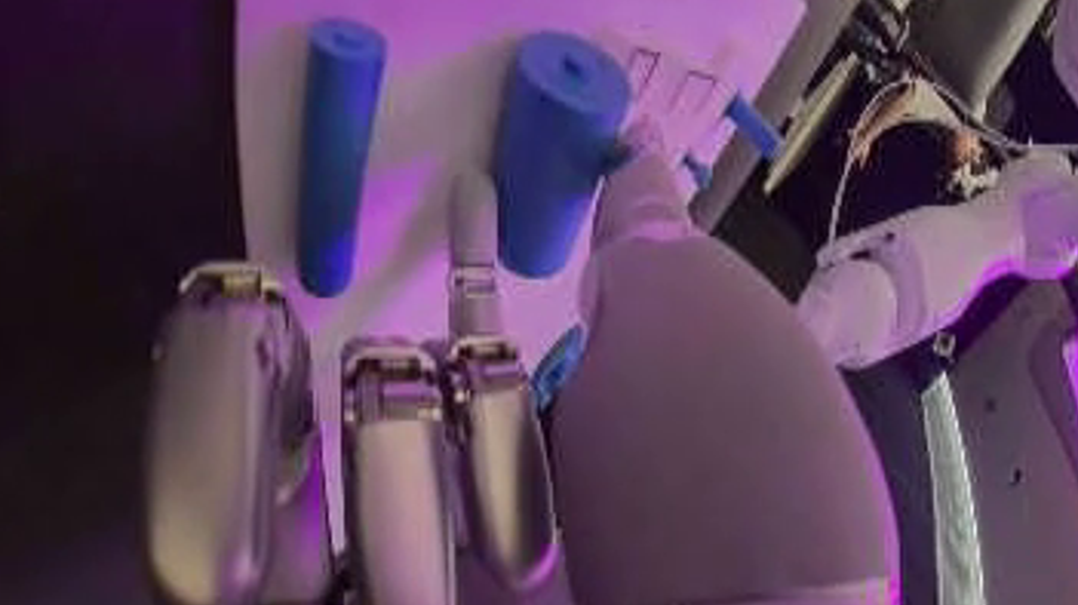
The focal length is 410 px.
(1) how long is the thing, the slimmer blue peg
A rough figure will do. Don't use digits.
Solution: Forty-nine millimetres
